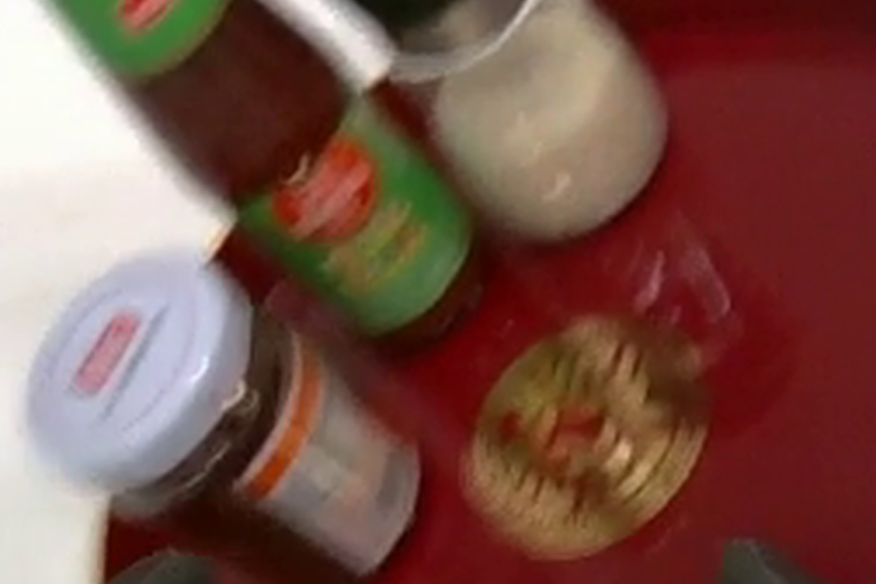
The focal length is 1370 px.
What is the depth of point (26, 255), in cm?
54.6
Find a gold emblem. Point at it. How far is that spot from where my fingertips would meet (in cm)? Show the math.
Where the fingertips would meet: at (460, 579), depth ≈ 14.9 cm
Gold emblem: at (585, 436), depth ≈ 37.1 cm
Forward = object depth − fingertip depth = 37.1 − 14.9 = 22.2 cm
Right of the fingertips ≈ 2.6 cm
Down from the fingertips ≈ -1.0 cm
Straight-line distance = √(forward² + right² + down²) = √(22.2² + 2.6² + (-1.0)²) = 22.4 cm
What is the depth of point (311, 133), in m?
0.35
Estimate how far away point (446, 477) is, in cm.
38.8
